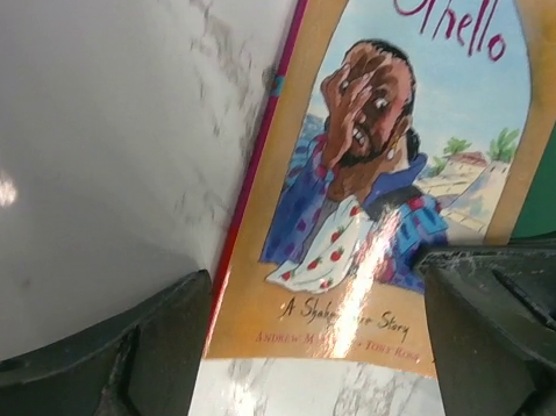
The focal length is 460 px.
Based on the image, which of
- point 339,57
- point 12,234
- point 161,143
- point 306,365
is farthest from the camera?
point 306,365

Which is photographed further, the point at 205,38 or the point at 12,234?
the point at 205,38

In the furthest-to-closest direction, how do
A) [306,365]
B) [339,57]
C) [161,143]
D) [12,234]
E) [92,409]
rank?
[306,365]
[339,57]
[161,143]
[12,234]
[92,409]

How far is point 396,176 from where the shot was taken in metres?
0.18

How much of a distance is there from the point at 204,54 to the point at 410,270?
12.2cm

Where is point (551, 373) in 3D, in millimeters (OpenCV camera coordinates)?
(41, 25, 64)

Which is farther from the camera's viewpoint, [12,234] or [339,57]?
[339,57]

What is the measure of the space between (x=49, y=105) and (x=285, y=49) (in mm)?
76

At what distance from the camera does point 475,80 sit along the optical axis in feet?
0.61

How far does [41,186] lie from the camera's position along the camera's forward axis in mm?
112

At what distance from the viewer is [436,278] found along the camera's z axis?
130 millimetres

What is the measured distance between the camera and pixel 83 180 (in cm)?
11.8

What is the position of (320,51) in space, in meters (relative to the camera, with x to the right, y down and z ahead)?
(0.015, -0.054, 0.158)

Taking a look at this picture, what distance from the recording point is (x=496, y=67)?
0.608 feet

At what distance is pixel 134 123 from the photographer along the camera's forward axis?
124 millimetres

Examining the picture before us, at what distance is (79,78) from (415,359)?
17.8 cm

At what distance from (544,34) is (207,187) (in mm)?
157

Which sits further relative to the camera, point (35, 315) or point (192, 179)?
point (192, 179)

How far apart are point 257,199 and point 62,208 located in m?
0.06

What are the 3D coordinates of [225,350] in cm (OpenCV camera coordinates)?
(-1.9, 5.2, 16.6)

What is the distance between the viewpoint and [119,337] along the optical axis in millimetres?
92

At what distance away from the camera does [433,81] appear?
182mm

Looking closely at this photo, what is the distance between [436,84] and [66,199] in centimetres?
14.2
